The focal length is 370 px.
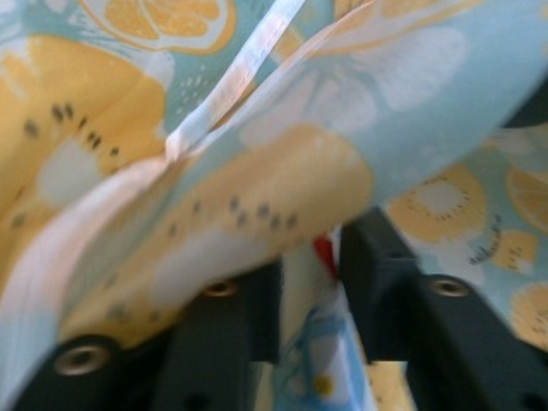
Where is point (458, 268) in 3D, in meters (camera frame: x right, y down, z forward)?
(0.077, 0.026, 0.154)

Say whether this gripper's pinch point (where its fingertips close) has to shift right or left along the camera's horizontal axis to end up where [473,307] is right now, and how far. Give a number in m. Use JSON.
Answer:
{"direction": "right", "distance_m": 0.024}

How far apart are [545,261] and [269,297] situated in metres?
0.141

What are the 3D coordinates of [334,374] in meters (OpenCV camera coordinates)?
(0.015, 0.041, 0.089)

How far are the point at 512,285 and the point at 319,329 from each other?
105mm

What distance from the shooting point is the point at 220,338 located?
6.1 centimetres

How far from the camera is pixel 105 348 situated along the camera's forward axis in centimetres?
6.2

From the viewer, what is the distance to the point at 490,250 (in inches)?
6.25

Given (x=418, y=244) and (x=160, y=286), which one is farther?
(x=418, y=244)

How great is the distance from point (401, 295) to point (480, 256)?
10.3 centimetres

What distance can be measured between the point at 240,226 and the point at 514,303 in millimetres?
128

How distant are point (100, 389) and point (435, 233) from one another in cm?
14.4

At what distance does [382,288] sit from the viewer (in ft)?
0.249

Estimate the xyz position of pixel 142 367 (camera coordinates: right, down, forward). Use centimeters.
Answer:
(-2.2, 2.8, 6.3)

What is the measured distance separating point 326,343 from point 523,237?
122mm

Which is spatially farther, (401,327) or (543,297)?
(543,297)

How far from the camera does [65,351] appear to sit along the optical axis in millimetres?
62

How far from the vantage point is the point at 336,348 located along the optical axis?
0.091 metres

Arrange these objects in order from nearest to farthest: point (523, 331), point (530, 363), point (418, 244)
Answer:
point (530, 363), point (523, 331), point (418, 244)

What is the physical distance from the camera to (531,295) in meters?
0.149

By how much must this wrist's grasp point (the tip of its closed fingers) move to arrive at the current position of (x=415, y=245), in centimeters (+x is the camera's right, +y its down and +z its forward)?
(4.9, 1.0, 4.4)

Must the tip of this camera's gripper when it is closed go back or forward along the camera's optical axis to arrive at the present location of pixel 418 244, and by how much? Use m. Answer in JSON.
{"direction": "forward", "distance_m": 0.045}

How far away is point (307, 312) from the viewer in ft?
0.309

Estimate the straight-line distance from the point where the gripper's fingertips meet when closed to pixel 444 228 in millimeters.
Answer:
81

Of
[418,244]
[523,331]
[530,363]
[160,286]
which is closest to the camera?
[530,363]

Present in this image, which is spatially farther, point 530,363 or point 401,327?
point 401,327

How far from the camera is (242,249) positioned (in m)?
0.077
